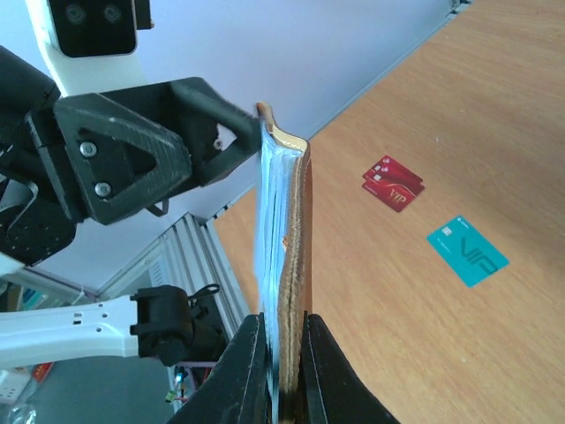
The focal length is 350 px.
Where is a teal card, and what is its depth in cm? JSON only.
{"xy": [468, 252], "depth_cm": 42.0}
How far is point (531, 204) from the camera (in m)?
0.410
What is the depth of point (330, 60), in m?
0.692
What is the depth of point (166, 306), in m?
0.444
